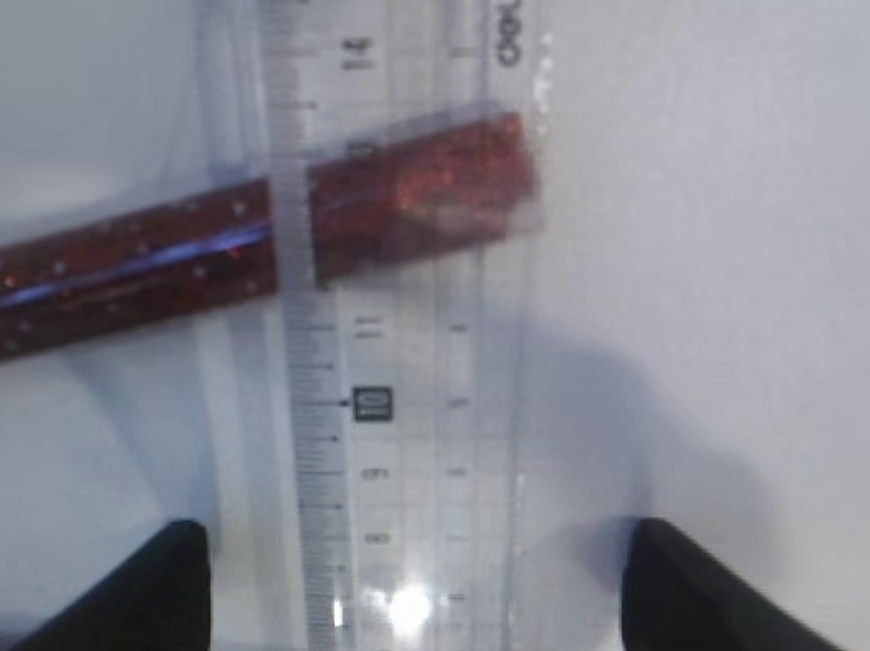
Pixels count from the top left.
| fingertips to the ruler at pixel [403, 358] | 37mm |
